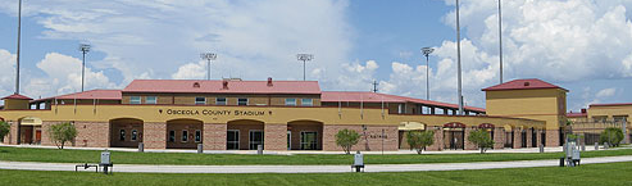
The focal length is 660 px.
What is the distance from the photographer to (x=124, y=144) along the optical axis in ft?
204

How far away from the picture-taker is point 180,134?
62079 millimetres

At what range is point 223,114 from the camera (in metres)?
59.6

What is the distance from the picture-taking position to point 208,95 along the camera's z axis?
227ft

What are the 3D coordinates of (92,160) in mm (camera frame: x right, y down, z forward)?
(-12837, 3926, 37014)

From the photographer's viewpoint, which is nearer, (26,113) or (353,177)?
(353,177)

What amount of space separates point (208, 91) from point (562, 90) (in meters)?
41.7

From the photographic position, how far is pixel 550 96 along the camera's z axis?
257 ft

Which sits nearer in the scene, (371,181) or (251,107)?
(371,181)

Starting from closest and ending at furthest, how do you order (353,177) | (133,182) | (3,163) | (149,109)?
(133,182), (353,177), (3,163), (149,109)

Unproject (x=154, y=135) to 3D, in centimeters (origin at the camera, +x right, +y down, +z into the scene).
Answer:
(-1466, 385, 5885)

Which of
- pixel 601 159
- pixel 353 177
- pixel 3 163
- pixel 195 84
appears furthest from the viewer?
pixel 195 84

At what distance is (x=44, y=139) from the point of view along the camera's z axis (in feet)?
200

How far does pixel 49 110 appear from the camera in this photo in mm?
61200

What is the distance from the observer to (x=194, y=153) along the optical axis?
48575mm

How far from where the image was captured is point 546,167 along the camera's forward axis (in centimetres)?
3296

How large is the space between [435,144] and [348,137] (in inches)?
541

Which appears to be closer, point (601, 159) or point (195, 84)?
point (601, 159)

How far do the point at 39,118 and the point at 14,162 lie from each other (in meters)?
30.3

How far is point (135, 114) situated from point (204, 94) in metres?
11.2

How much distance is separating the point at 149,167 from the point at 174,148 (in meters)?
31.1

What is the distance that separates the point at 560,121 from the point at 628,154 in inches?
1182

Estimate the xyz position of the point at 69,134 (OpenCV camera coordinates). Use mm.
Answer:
(-20731, 3474, 53977)
